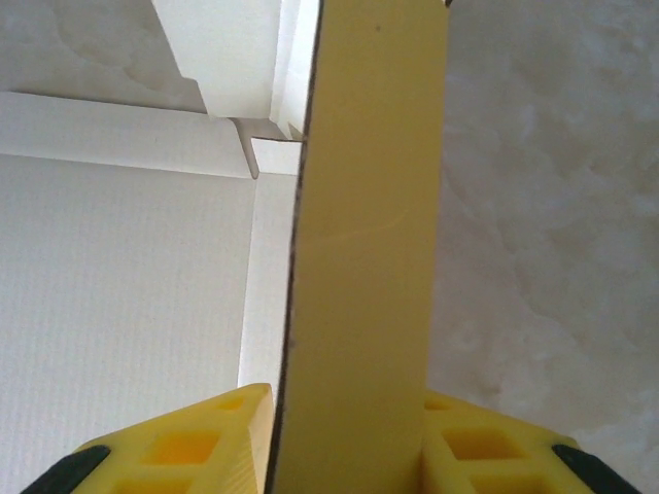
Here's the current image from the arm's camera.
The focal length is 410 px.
Distance of the upright yellow panel at (366,206) from the lens? (Unit: mm)
65 mm
From the viewpoint of this shot, is the spot at pixel (319,120) under 40 mm away?
no
Please tell me the depth of the spot at pixel (271,191) as seen from the camera. (Unit: mm)
195 mm
What is the depth value of the spot at pixel (484,19)? (Unit: mm)
210 mm
